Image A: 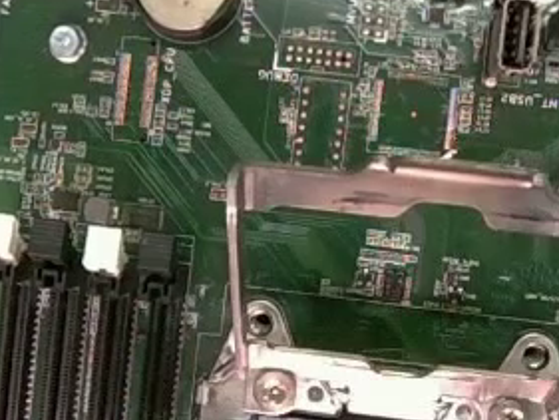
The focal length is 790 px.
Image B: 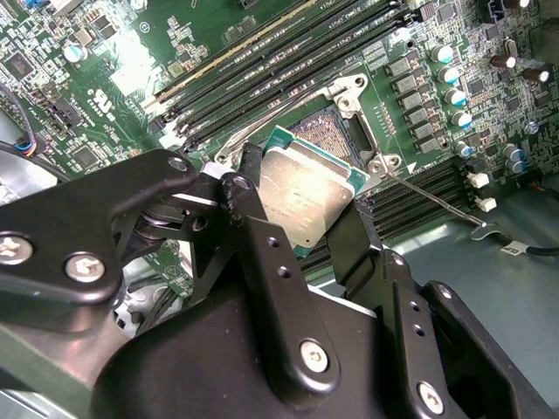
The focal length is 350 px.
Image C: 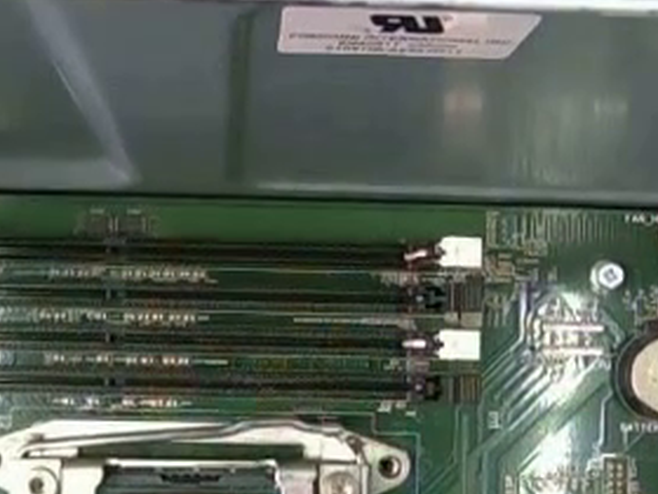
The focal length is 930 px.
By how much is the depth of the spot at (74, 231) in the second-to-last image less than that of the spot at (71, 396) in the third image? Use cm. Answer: 14.6
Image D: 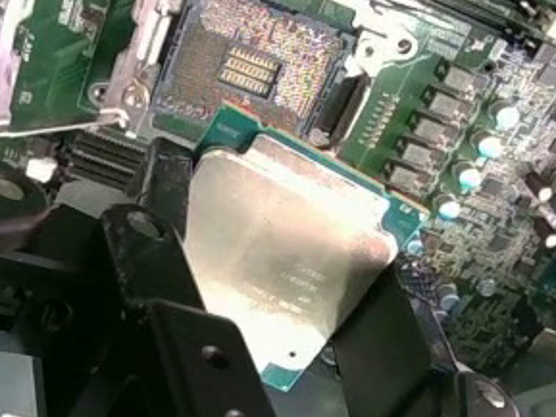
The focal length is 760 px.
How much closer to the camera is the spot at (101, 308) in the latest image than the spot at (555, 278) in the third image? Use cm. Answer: 12.8
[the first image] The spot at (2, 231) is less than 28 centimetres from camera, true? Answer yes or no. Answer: Yes
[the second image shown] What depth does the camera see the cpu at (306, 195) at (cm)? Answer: 14.5
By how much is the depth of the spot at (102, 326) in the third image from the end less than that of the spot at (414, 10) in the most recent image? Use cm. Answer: 20.7
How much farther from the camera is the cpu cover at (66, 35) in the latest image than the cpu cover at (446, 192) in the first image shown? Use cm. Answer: 11.0
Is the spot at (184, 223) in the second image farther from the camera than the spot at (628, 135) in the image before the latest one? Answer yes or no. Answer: No
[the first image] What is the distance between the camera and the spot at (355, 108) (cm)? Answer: 16.1
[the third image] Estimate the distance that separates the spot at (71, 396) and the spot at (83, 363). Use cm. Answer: 0.8
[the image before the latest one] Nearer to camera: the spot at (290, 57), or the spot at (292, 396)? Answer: spot at (290, 57)
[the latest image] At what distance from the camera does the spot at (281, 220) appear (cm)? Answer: 14.1
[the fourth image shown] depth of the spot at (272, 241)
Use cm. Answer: 14.3
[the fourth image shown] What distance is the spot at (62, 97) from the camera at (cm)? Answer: 27.9
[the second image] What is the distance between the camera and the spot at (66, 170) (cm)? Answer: 22.2
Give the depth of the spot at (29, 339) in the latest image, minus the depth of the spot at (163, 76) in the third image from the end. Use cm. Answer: -8.8
